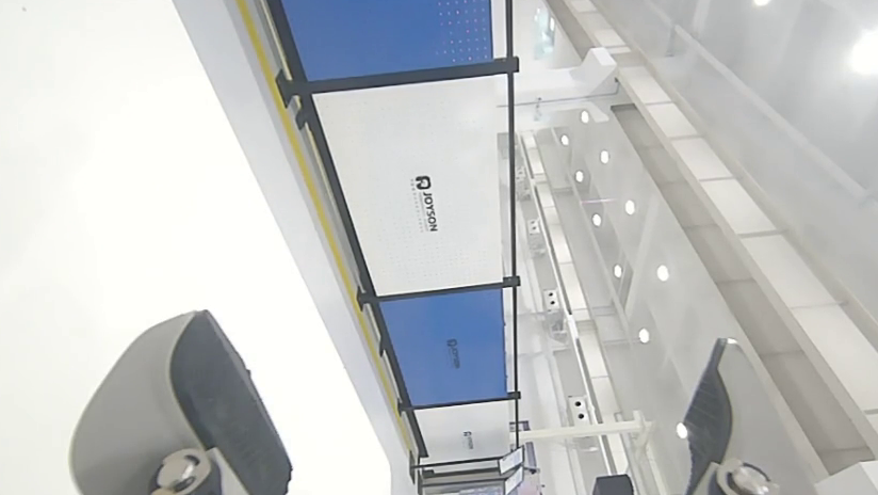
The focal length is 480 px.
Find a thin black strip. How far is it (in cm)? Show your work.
Position in the image: (494, 67)
Opposite edges: (289, 90), (518, 64)
Apparent size = √((518 − 289)² + (90 − 64)²) = 230 px
Real size ≈ 105.3 cm
Distance = focal length × real size / apparent size = 480 × 105.3 / 230 = 219.8 cm
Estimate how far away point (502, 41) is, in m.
2.07
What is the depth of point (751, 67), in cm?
407.4
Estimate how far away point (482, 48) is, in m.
2.10
